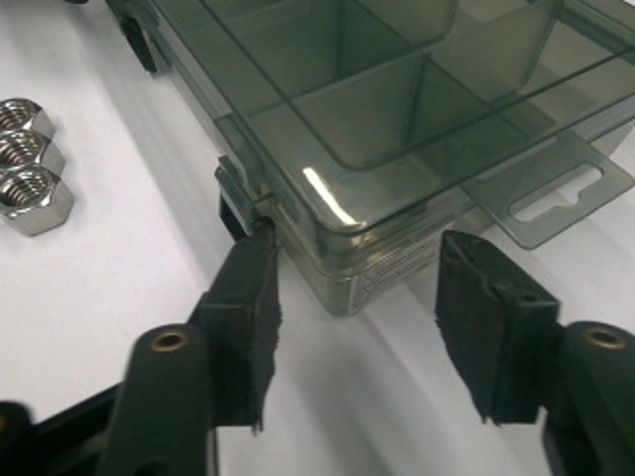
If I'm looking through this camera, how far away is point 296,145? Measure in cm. 10.5cm
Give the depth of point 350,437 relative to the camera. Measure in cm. 11.5cm
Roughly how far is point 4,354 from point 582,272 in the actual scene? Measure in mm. 182mm
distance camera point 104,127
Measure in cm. 18.0cm
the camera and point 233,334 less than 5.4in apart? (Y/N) Y
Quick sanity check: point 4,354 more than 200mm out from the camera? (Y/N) N
